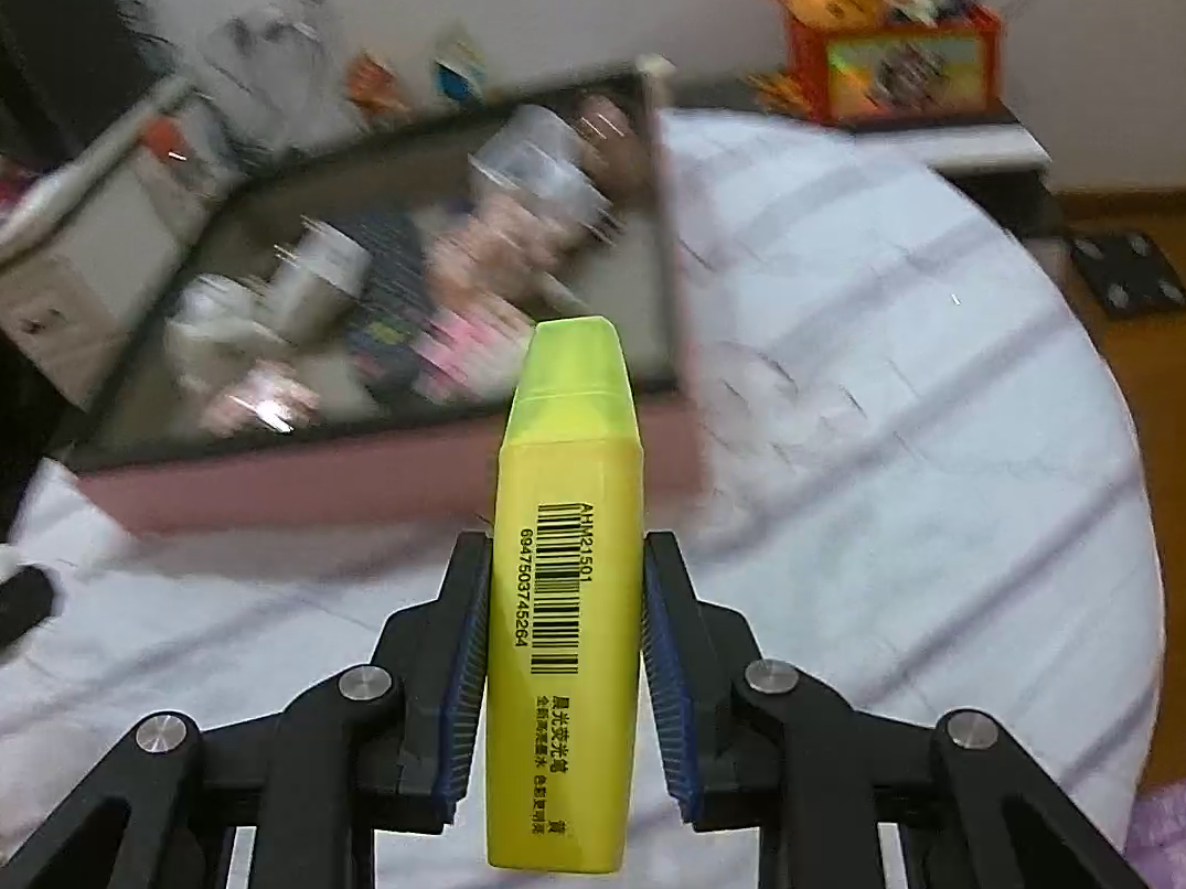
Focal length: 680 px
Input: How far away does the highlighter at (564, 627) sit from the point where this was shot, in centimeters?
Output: About 9.8 centimeters from the camera.
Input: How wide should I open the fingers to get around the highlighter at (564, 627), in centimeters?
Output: Best guess: 2.3 centimeters.
